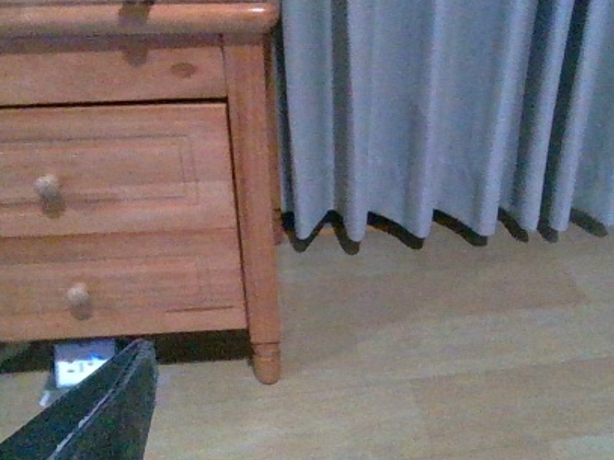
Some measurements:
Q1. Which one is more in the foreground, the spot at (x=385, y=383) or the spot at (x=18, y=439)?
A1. The spot at (x=18, y=439).

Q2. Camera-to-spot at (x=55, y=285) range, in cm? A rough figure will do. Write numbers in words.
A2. Seventy-two centimetres.

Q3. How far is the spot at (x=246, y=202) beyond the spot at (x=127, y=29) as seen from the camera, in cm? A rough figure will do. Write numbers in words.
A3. Eleven centimetres.

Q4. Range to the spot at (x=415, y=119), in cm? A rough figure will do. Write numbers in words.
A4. Ninety-one centimetres.

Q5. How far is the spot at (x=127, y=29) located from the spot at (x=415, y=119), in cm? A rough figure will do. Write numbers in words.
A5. Forty-seven centimetres.

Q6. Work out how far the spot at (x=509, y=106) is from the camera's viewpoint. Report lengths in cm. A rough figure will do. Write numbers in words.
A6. Eighty-six centimetres.

